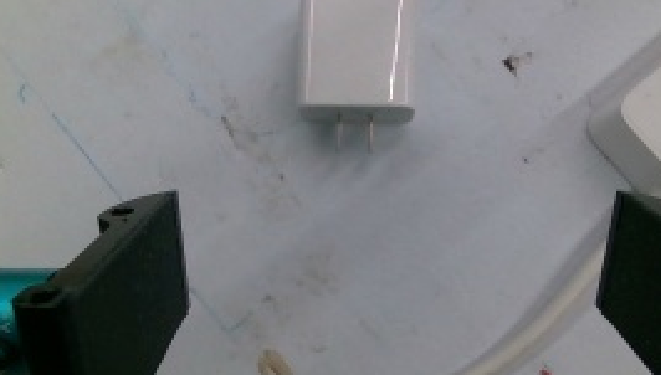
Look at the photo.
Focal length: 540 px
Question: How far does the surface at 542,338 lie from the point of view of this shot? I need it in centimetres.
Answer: The depth is 21.4 centimetres.

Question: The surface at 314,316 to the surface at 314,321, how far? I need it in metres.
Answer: Straight line: 0.002 metres.

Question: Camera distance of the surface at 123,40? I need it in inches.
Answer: The surface at 123,40 sits about 9.8 inches away.

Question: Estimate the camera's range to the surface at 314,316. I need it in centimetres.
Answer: I'd estimate 22.1 centimetres.

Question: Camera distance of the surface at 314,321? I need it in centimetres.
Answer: It's about 22.1 centimetres away.

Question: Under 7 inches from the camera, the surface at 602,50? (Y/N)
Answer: N

